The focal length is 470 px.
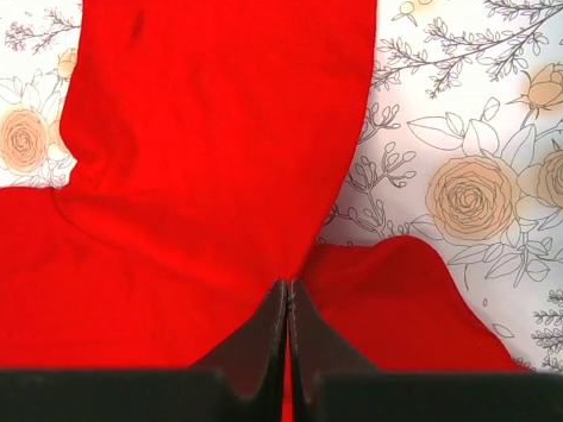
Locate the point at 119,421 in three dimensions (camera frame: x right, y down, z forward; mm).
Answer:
(-11, 14, 31)

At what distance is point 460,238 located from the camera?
0.210 m

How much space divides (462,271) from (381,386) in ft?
0.636

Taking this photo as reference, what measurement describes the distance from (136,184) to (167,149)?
30 mm

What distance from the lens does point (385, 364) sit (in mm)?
219

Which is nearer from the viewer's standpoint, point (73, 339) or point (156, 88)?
point (156, 88)

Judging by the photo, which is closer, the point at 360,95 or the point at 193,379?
the point at 193,379

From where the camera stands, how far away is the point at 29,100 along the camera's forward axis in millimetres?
288

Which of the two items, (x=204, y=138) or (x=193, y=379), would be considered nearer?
(x=193, y=379)

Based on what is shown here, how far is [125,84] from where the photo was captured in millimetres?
264

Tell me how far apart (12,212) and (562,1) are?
31.8 cm

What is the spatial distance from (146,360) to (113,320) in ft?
0.109

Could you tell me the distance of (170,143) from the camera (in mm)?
259

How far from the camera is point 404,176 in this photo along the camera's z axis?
0.714 feet

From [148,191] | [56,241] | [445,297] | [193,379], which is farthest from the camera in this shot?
[56,241]

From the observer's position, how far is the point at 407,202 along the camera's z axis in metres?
0.218

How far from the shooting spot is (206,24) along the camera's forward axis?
0.810 feet

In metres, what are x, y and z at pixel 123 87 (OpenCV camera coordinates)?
(-0.088, -0.069, 0.264)

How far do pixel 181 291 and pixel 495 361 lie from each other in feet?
0.552

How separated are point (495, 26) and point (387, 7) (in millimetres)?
48

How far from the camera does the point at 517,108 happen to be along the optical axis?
0.201 metres

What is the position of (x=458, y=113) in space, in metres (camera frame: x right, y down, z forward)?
(0.079, -0.044, 0.209)

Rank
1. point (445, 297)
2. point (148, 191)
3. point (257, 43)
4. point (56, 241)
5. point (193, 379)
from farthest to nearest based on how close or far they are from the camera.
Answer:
point (56, 241), point (148, 191), point (257, 43), point (445, 297), point (193, 379)
